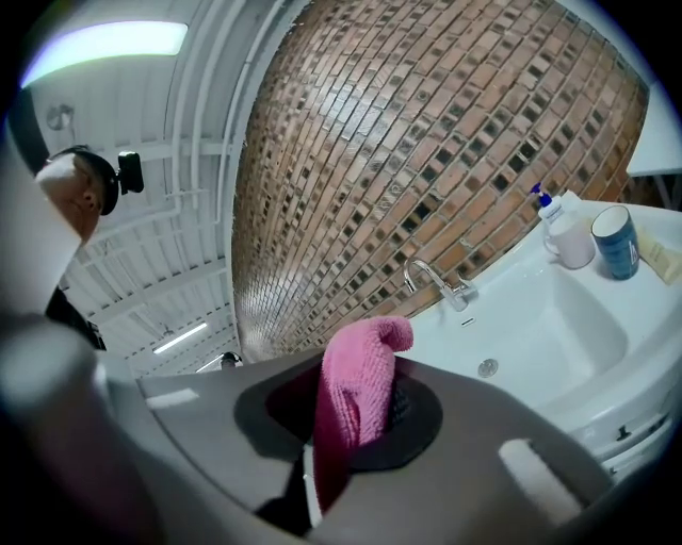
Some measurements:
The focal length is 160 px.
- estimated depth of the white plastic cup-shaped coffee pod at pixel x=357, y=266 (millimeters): no white plastic cup-shaped coffee pod visible
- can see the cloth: yes
